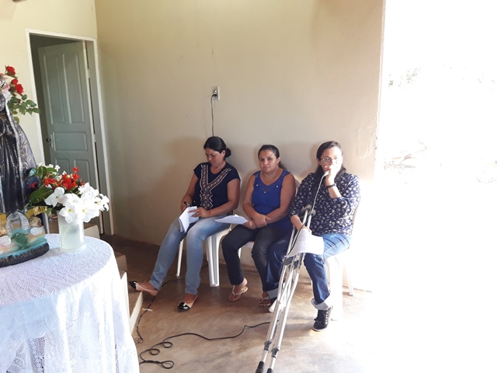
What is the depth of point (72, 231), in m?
2.07
